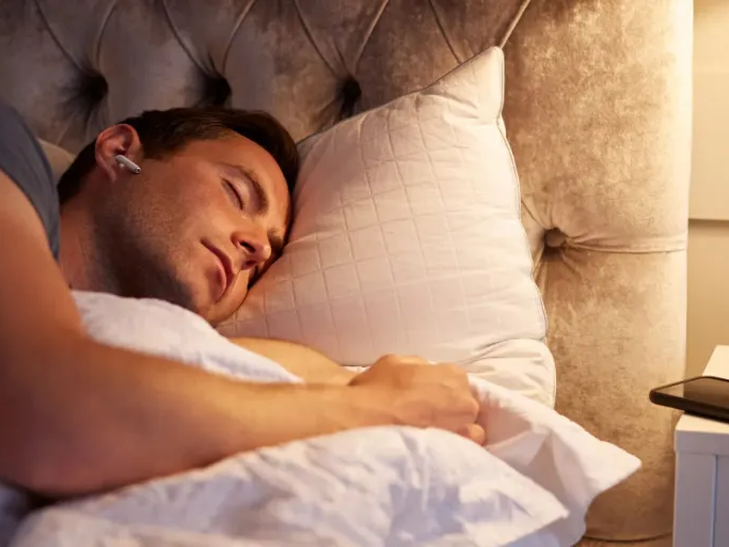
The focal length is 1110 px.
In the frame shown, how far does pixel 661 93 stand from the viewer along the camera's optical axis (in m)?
1.44

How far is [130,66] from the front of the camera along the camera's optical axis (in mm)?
1675

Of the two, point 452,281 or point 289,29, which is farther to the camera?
point 289,29

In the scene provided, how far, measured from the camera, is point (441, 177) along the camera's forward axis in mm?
1341

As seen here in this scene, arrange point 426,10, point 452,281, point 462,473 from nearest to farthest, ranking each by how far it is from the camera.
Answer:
1. point 462,473
2. point 452,281
3. point 426,10

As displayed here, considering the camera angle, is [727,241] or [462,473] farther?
[727,241]

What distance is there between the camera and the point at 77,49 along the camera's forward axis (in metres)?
1.73

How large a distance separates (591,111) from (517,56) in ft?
0.42

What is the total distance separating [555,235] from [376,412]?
619 mm

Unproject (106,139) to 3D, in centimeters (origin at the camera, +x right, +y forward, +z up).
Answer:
(-33, 143, 17)

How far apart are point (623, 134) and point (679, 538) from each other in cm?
55

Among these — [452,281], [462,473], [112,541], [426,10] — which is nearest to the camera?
[112,541]

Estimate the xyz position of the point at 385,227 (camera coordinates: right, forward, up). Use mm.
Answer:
(25, 1308, 55)

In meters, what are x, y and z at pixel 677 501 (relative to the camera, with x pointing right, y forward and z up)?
(0.33, 1.16, -0.24)

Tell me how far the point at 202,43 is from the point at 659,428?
0.86 metres

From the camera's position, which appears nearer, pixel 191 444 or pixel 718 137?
pixel 191 444

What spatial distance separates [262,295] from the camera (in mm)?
1330

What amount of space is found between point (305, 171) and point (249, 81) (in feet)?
0.80

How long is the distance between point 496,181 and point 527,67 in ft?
0.70

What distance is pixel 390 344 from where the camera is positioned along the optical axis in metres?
1.27

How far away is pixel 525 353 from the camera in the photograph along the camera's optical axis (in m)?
1.30

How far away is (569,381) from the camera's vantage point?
149 cm

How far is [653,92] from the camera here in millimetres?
1443
